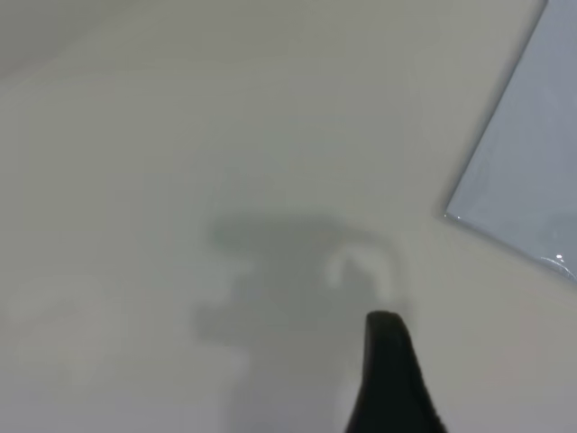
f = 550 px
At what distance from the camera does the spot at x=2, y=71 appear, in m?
0.440
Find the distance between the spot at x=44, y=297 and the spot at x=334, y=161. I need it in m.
0.246
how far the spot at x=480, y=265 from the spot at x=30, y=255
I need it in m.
0.343
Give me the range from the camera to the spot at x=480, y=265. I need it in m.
0.417
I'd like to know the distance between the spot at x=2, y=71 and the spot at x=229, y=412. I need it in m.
0.320
